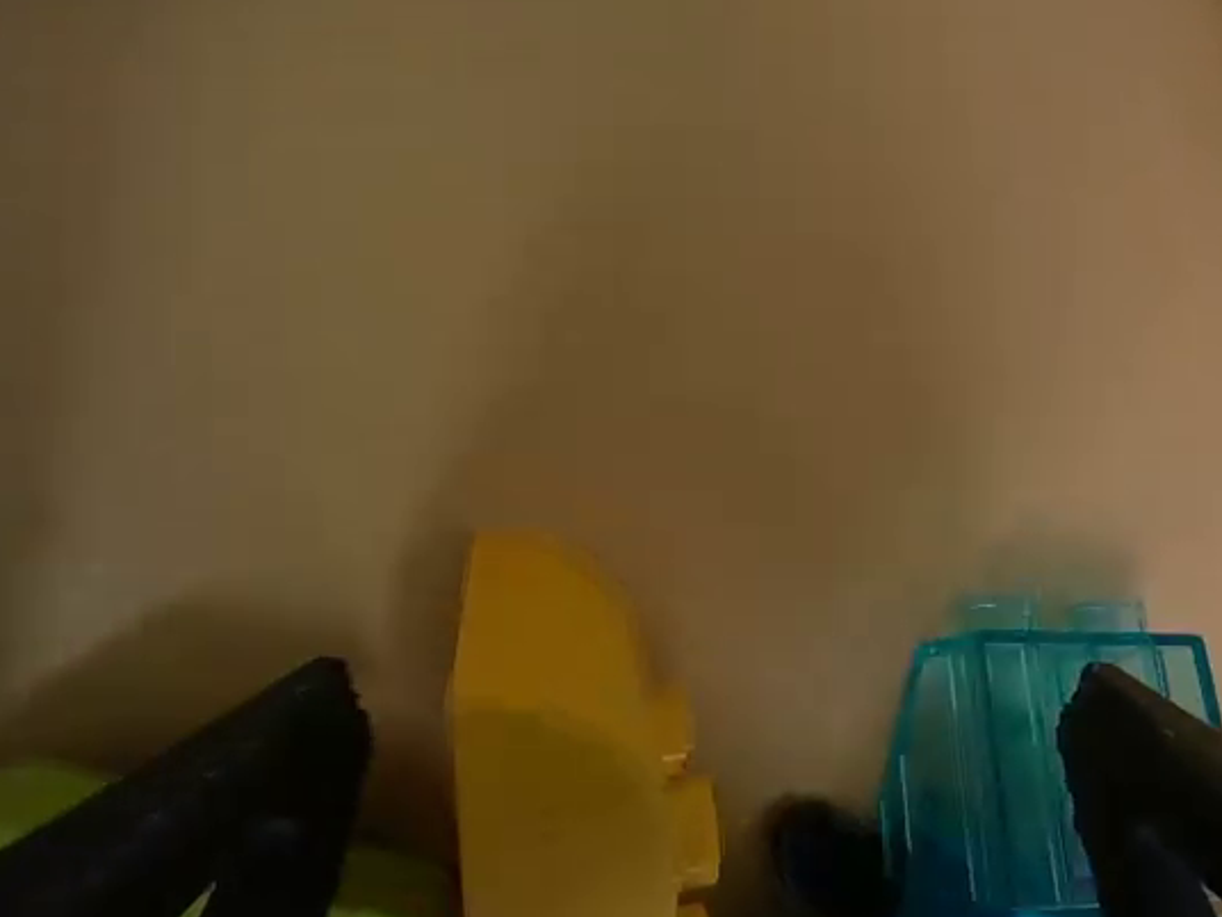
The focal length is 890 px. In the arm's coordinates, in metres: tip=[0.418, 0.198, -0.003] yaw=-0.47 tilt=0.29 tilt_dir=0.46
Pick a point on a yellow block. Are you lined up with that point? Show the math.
Yellow block: at (555, 758)
Going straight down, the gripper lands at: (685, 635)
Offset right in the picture ≈ -0.017 m
Offset up in the picture ≈ 0.007 m (as if seen from straight overhead; perspective puts the point's pixel below the landing spot)
Picture right, in the arm's axes = (cos(yaw), sin(yaw)) = (cos(-0.47), sin(-0.47)) = (0.892, -0.453)
Picture up, in the arm's axes = (-sin(yaw), cos(yaw)) = (0.453, 0.892)
Move = offset right × picture right + offset up × picture up = -0.017 × (0.892, -0.453) + 0.007 × (0.453, 0.892) = (-0.012, 0.014) m
Target = tip + move = (0.418, 0.198) + (-0.012, 0.014) = (0.406, 0.212) m
Distance to move = √((-0.012)² + 0.014²) = 0.018 m
Lined up (within 0.02 m)? 0.018 < 0.02, so yes
